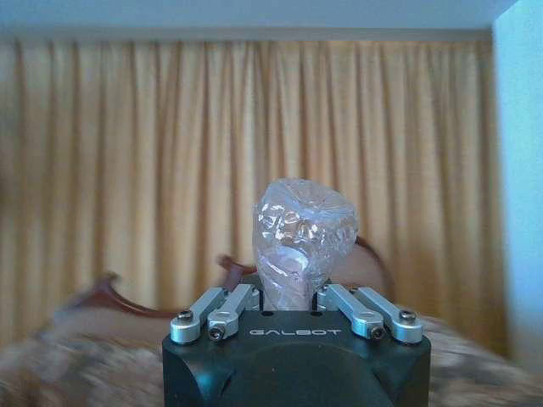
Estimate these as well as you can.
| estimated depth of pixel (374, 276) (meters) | 1.59 |
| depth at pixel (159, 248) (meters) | 2.13 |
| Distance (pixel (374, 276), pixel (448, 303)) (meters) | 0.91 |
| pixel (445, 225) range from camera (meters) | 2.21 |
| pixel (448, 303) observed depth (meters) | 2.14 |
